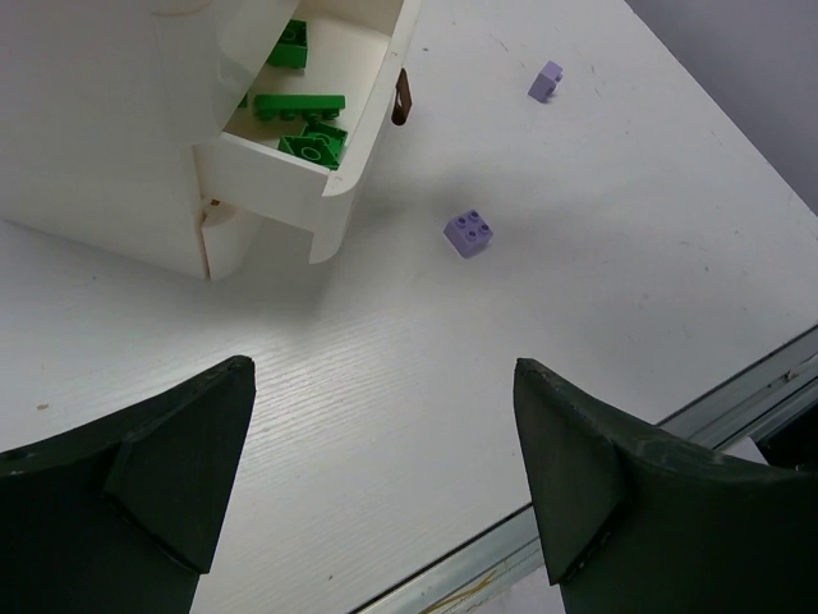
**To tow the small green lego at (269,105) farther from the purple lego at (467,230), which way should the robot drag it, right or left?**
left

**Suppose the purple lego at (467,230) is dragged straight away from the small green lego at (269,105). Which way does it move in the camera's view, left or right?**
right

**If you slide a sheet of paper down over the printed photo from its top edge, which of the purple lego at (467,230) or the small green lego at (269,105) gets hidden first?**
the small green lego

